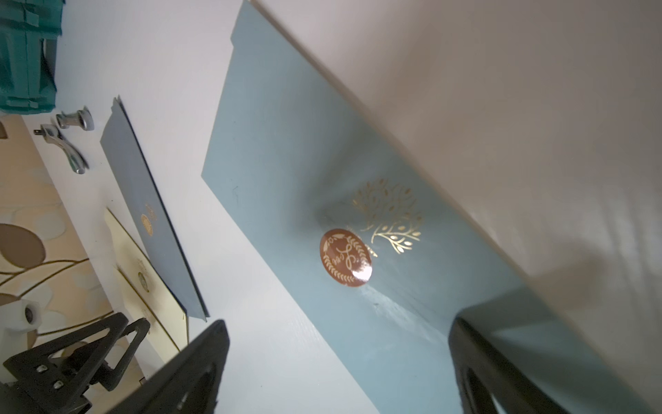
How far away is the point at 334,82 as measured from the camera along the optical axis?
98 mm

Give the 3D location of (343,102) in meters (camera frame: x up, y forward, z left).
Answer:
(0.040, 0.099, -0.003)

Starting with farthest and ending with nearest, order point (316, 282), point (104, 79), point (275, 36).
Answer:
point (104, 79)
point (316, 282)
point (275, 36)

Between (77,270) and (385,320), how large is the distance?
83.2 centimetres

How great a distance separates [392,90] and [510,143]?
0.141ft

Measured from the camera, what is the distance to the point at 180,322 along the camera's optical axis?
0.934 feet

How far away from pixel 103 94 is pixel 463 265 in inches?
13.22

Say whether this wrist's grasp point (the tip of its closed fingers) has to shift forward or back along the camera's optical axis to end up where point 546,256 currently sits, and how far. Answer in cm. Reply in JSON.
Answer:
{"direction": "back", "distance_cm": 1.8}

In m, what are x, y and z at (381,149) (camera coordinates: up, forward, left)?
(0.021, 0.096, -0.019)

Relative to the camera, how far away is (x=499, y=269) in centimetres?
8.5

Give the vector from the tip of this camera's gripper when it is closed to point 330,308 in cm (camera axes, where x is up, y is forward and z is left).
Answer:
(-0.7, 4.1, 0.4)

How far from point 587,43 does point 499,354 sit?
3.38 inches

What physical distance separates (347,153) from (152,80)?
17.1cm

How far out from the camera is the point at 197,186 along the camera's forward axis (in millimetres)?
178

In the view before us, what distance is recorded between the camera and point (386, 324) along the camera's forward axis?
0.387 feet

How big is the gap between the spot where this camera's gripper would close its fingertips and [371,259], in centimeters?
3.5

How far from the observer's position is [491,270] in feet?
0.284

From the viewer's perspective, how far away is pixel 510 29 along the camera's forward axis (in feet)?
0.220

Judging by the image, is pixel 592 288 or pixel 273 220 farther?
pixel 273 220

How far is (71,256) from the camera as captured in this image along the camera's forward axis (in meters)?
0.585

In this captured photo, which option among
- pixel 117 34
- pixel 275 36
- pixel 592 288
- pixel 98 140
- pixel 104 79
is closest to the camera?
pixel 592 288

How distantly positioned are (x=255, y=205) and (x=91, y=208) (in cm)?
43.0

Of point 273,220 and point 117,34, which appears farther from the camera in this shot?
point 117,34

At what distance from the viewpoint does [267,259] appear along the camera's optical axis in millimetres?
155

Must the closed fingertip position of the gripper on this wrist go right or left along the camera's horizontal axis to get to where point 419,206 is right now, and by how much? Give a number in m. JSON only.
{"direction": "right", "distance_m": 0.033}

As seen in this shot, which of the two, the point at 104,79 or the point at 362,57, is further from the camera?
the point at 104,79

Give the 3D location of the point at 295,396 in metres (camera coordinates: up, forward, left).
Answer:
(-0.143, 0.185, 0.033)
